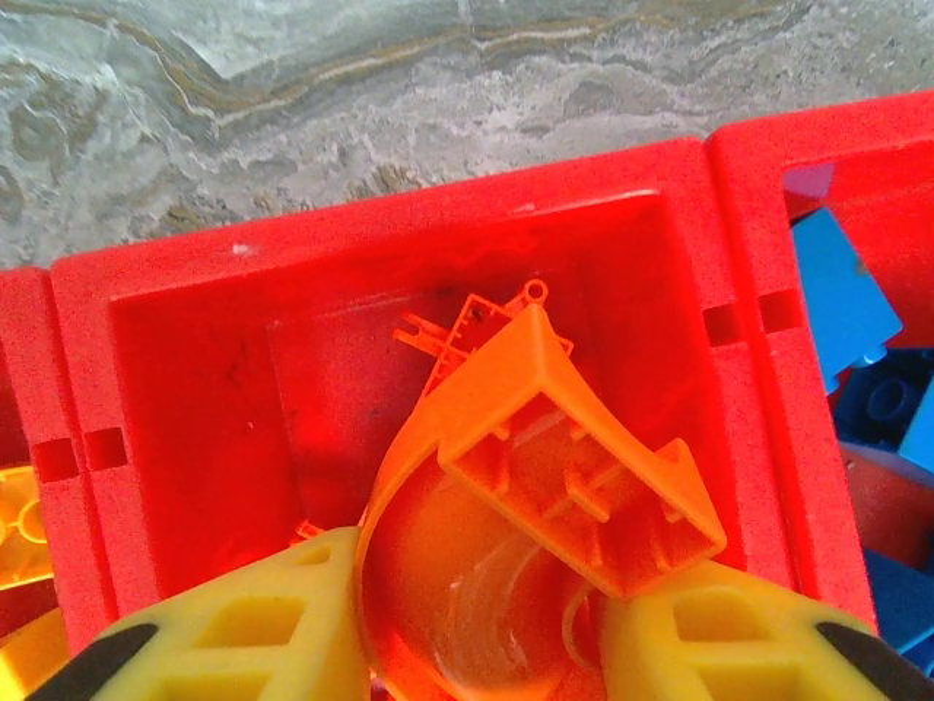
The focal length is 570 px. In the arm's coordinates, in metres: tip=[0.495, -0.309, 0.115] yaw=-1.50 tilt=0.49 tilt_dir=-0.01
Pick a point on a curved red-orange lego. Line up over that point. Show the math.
Curved red-orange lego: at (555, 468)
Going straight down, the gripper lands at: (482, 566)
Offset right in the image ~ 0.008 m
Offset up in the image ~ 0.019 m
Image right, in the arm's axes = (cos(yaw), sin(yaw)) = (cos(-1.50), sin(-1.50)) = (0.071, -0.997)
Image up, in the arm's axes = (-sin(yaw), cos(yaw)) = (0.997, 0.071)
Move = offset right * image right + offset up * image up = 0.008 * (0.071, -0.997) + 0.019 * (0.997, 0.071) = (0.020, -0.007) m
Target = tip + move = (0.495, -0.309) + (0.020, -0.007) = (0.515, -0.316) m
Distance to move = sqrt(0.020**2 + (-0.007)**2) = 0.021 m
Lined up before moving (within 0.02 m)? 0.021 >= 0.02, so no
